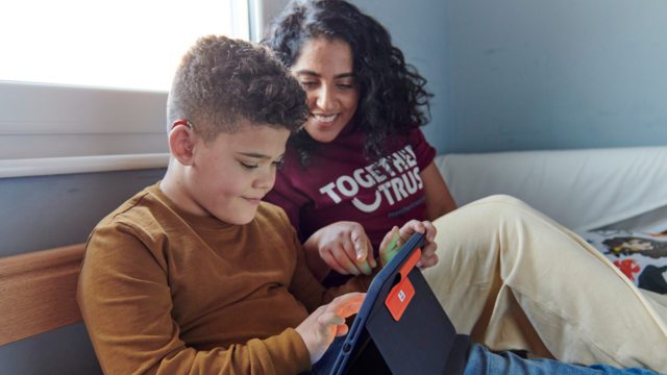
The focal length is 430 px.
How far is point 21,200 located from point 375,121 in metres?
0.66

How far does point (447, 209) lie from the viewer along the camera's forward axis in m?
1.11

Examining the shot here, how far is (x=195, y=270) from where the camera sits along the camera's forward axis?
546 mm

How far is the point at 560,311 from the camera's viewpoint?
2.08ft

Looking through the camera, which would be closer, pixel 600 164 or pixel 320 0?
pixel 320 0

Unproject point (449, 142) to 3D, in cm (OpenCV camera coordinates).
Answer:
(49, -19, 184)

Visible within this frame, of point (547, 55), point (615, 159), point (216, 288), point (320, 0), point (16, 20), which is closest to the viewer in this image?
point (216, 288)

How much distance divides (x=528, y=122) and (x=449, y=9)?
1.84ft

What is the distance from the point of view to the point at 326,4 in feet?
2.98

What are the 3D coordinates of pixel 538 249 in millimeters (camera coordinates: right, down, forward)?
(315, 96, 668)

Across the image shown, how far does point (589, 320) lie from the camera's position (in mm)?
615

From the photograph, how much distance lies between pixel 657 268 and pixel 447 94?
107 centimetres

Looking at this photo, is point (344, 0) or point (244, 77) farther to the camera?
point (344, 0)

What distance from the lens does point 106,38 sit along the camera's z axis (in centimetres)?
80

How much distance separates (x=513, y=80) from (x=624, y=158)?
524 millimetres

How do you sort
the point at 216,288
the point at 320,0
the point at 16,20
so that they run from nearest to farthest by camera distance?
the point at 216,288 → the point at 16,20 → the point at 320,0

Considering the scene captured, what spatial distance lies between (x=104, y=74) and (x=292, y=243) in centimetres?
46

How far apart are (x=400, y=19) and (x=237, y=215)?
1165 millimetres

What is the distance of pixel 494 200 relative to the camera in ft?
2.50

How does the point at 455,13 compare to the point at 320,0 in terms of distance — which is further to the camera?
the point at 455,13

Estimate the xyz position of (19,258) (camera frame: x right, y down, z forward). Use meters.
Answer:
(-0.40, 0.09, 0.56)

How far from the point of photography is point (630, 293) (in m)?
0.61

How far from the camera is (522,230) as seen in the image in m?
0.69
